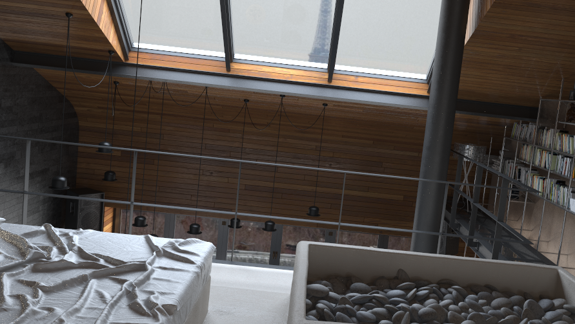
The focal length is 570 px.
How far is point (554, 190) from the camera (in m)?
6.669
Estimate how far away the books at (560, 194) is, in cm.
650.8
